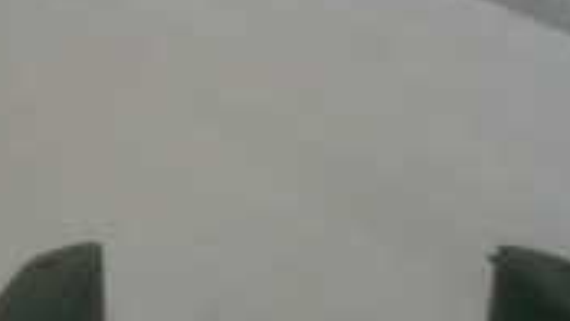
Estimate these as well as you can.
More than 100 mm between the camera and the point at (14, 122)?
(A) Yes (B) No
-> A
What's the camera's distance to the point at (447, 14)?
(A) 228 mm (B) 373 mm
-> A
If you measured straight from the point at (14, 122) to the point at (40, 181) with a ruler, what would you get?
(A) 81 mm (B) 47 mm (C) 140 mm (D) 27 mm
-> D
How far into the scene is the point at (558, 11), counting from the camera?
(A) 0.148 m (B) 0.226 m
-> B
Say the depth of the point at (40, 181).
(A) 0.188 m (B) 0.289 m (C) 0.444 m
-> A
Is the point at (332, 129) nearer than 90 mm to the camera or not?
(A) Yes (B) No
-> B
